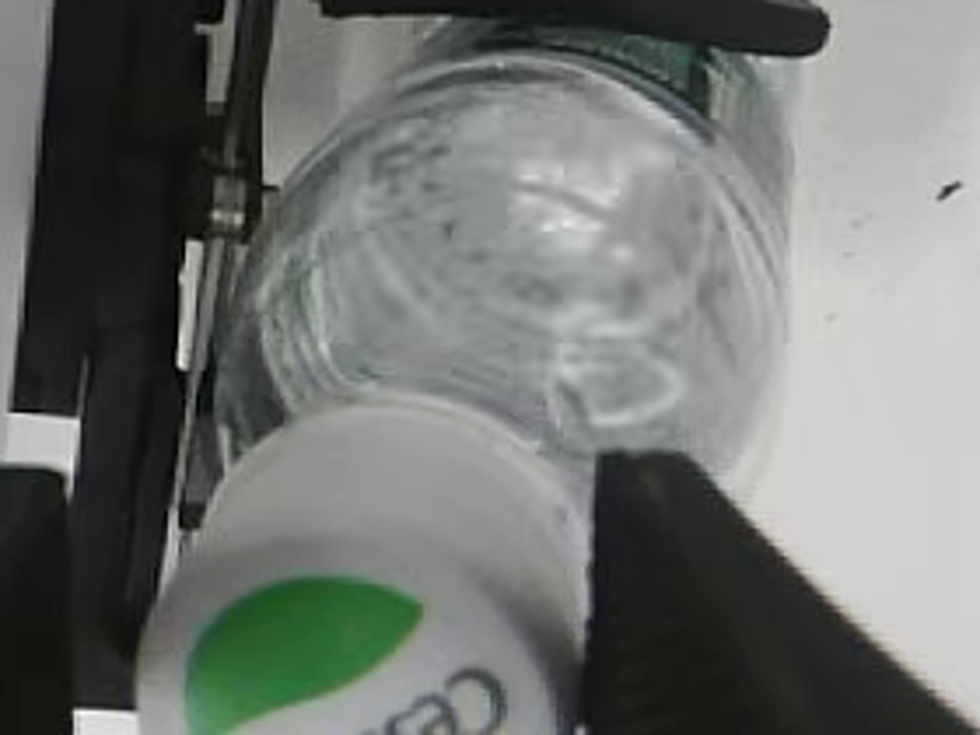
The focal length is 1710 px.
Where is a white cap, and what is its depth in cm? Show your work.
Position in the image: (358, 663)
Edges: (144, 639), (577, 674)
Size in the image = sqrt((577 - 144)^2 + (674 - 639)^2) = 434 px
Real size: about 2.9 cm
Depth = focal length * real size / size in the image = 1710 * 2.9 / 434 = 11.4 cm
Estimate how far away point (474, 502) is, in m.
0.113
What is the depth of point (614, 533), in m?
0.106
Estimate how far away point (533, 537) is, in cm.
11.3
